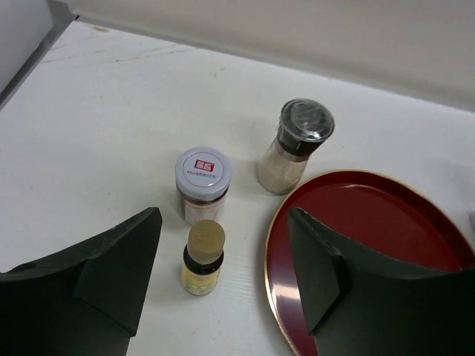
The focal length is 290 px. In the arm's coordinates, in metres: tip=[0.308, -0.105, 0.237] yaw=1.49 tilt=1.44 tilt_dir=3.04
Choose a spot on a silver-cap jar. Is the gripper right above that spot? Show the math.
Silver-cap jar: pixel (203, 170)
Spot straight below the gripper: (203, 272)
Error right in the picture ~ -0.004 m
Error up in the picture ~ 0.112 m
Picture right, in the arm's axes = (cos(yaw), sin(yaw)) = (cos(1.49), sin(1.49)) = (0.081, 0.997)
Picture up, in the arm's axes = (-sin(yaw), cos(yaw)) = (-0.997, 0.081)
Move = error right * picture right + error up * picture up = -0.004 * (0.081, 0.997) + 0.112 * (-0.997, 0.081) = (-0.112, 0.005) m
Goal = tip + move = (0.308, -0.105) + (-0.112, 0.005) = (0.196, -0.100) m
Length of the move = sqrt((-0.112)**2 + 0.005**2) = 0.112 m
Lined up (within 0.02 m)? 0.112 >= 0.02, so no
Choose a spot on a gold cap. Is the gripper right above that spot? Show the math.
Gold cap: pixel (205, 245)
Spot straight below the gripper: (203, 272)
Error right in the picture ~ -0.002 m
Error up in the picture ~ 0.010 m
Picture right, in the arm's axes = (cos(yaw), sin(yaw)) = (cos(1.49), sin(1.49)) = (0.081, 0.997)
Picture up, in the arm's axes = (-sin(yaw), cos(yaw)) = (-0.997, 0.081)
Move = error right * picture right + error up * picture up = -0.002 * (0.081, 0.997) + 0.010 * (-0.997, 0.081) = (-0.010, -0.001) m
Goal = tip + move = (0.308, -0.105) + (-0.010, -0.001) = (0.298, -0.106) m
Length of the move = sqrt((-0.010)**2 + (-0.001)**2) = 0.010 m
Lined up (within 0.02 m)? 0.010 < 0.02, so yes
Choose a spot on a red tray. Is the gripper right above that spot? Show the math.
Red tray: pixel (365, 205)
Spot straight below the gripper: (203, 272)
Error right in the picture ~ 0.243 m
Error up in the picture ~ 0.132 m
Picture right, in the arm's axes = (cos(yaw), sin(yaw)) = (cos(1.49), sin(1.49)) = (0.081, 0.997)
Picture up, in the arm's axes = (-sin(yaw), cos(yaw)) = (-0.997, 0.081)
Move = error right * picture right + error up * picture up = 0.243 * (0.081, 0.997) + 0.132 * (-0.997, 0.081) = (-0.112, 0.253) m
Goal = tip + move = (0.308, -0.105) + (-0.112, 0.253) = (0.196, 0.148) m
Length of the move = sqrt((-0.112)**2 + 0.253**2) = 0.277 m
Lined up (within 0.02 m)? 0.277 >= 0.02, so no
